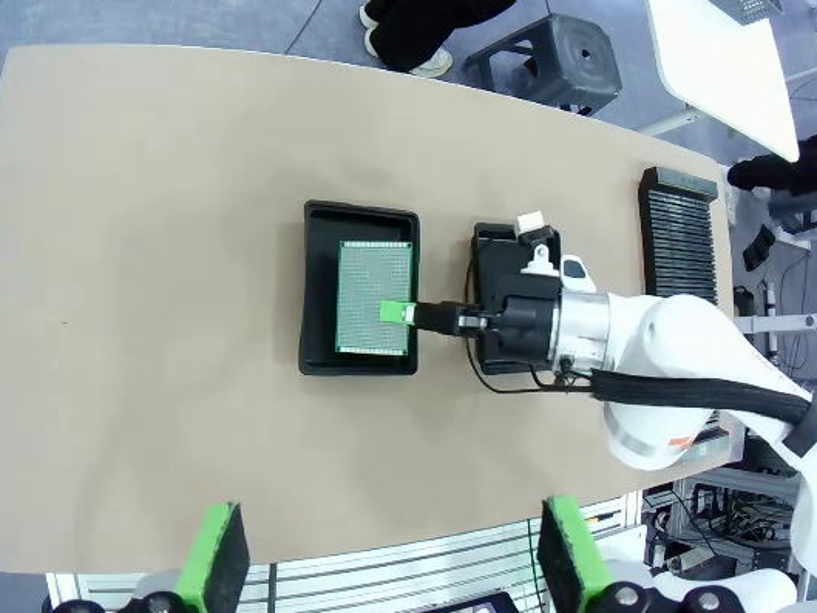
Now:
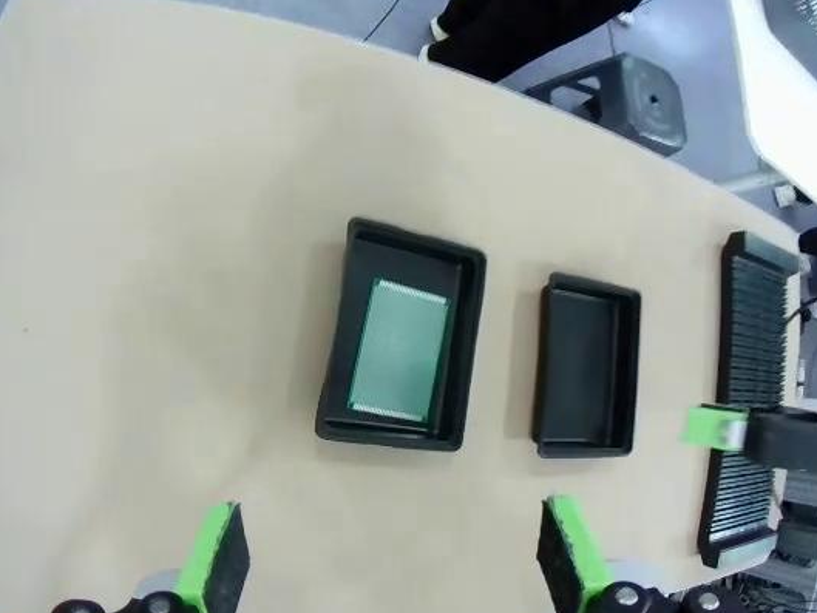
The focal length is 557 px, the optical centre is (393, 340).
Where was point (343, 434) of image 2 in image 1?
[322, 371]
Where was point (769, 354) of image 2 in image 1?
[698, 272]
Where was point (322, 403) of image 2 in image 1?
[301, 349]
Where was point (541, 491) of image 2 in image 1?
[493, 405]
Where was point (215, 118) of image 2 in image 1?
[189, 137]
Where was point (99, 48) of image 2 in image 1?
[88, 93]
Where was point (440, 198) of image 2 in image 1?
[377, 175]
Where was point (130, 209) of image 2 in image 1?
[133, 217]
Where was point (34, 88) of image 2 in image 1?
[41, 132]
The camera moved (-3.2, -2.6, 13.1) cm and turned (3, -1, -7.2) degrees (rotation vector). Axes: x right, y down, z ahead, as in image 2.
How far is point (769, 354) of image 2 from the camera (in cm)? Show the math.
Match in image 1: (698, 272)
Lens distortion: too large to triangulate
Depth ≈ 72.2 cm
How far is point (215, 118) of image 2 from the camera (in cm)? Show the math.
Match in image 1: (189, 137)
Lens distortion: too large to triangulate
Depth ≈ 44.6 cm
